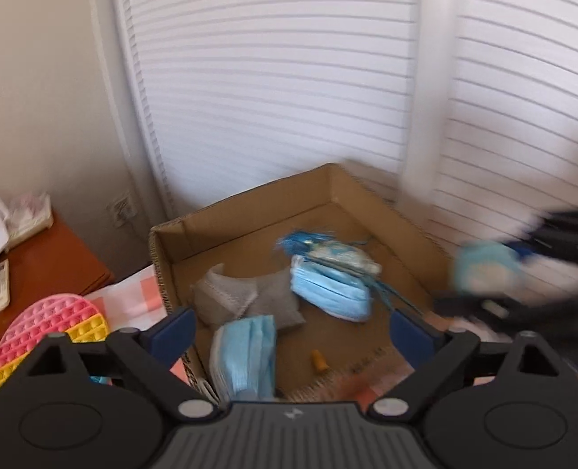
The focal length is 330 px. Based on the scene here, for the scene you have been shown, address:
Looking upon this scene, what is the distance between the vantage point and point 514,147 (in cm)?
31.1

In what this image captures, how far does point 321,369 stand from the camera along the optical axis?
0.28 m

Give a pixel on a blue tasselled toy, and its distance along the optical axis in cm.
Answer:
(324, 248), 34.6 cm

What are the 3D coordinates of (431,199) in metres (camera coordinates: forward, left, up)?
(0.424, -0.194, 0.048)

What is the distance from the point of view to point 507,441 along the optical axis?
0.04m

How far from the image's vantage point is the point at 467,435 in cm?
4.8

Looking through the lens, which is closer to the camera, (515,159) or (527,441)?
(527,441)

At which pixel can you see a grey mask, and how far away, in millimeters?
(226,294), 314 millimeters

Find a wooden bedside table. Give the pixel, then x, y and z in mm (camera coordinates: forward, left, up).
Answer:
(30, 263), at (507, 508, -58)

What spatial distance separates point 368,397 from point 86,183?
875mm

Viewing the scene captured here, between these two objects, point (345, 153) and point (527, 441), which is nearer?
point (527, 441)

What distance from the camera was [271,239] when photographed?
0.42 metres

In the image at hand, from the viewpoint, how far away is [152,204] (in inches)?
39.22

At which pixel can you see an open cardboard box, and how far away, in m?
[172, 245], 0.379 m

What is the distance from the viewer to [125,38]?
0.66 meters

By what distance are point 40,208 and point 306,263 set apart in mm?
656

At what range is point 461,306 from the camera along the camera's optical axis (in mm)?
172

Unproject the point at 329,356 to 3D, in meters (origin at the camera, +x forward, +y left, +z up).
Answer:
(0.290, -0.037, -0.112)

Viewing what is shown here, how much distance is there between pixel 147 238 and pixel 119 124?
402 mm

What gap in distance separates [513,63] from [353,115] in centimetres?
25.1

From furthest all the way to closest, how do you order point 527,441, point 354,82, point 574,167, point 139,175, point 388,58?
point 139,175
point 354,82
point 388,58
point 574,167
point 527,441
